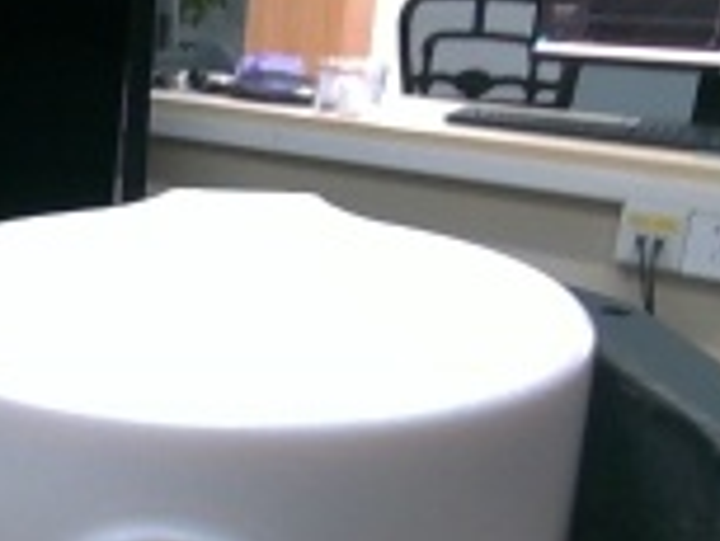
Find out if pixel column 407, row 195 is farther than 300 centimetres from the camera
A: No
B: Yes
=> A
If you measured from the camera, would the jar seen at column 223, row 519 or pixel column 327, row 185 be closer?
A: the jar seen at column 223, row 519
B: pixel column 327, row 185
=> A
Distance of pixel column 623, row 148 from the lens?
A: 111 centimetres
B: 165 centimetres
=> B
